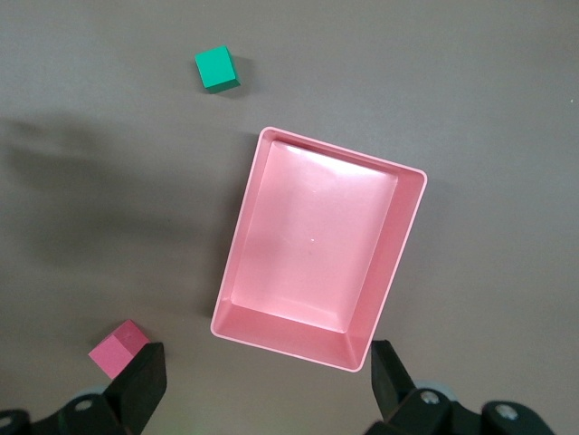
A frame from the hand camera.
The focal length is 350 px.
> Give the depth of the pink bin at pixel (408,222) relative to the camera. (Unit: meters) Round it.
about 0.50 m
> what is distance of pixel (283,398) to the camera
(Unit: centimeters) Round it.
about 66 cm
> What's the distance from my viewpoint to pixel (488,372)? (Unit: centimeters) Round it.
about 64 cm
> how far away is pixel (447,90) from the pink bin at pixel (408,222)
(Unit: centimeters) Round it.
about 23 cm
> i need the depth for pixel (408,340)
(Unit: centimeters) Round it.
about 63 cm
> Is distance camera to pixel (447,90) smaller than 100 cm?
yes
